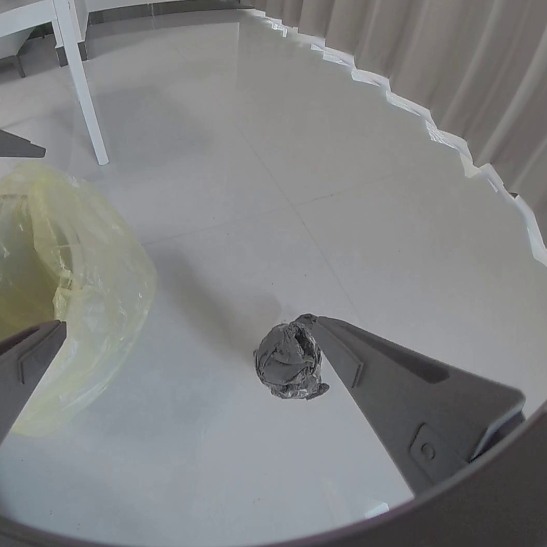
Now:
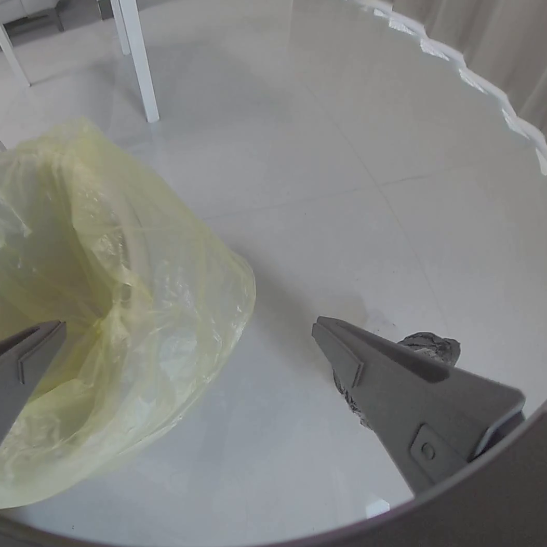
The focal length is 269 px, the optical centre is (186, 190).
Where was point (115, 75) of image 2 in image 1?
[71, 121]
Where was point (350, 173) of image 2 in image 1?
[269, 197]
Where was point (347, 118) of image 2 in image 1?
[270, 150]
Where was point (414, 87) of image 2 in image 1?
[337, 116]
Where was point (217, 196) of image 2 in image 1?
[156, 224]
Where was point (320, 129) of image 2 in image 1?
[245, 162]
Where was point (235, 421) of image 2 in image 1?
[175, 404]
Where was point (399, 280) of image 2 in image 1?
[311, 282]
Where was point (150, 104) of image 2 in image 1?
[100, 149]
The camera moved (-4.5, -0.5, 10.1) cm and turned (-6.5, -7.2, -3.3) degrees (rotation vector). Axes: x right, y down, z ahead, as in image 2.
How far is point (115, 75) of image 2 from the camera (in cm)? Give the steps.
Match in image 1: (71, 121)
Lens distortion: too large to triangulate
Depth ≈ 70.4 cm
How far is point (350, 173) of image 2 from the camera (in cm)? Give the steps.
Match in image 1: (269, 197)
Lens distortion: too large to triangulate
Depth ≈ 43.8 cm
